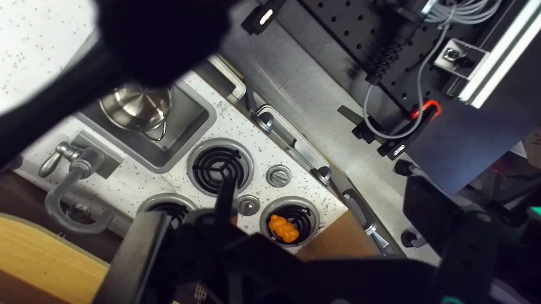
**How far away does pixel (424, 182) sit from the point where this was shot in metres?**
0.150m

**Let me check the distance from pixel (441, 221) to pixel (529, 263). Report lengths in metres.**
0.030m

**Estimate the distance that separates pixel (424, 182) and pixel (47, 189). Report lengths in metres.**
0.709m

**What distance is pixel (294, 261) from the camera at in metres?**
0.084m

**Which of pixel (47, 189) and pixel (441, 221) is the camera farther from?**
pixel (47, 189)

**Depth of pixel (133, 196) from the viewer in metres?**
0.649m

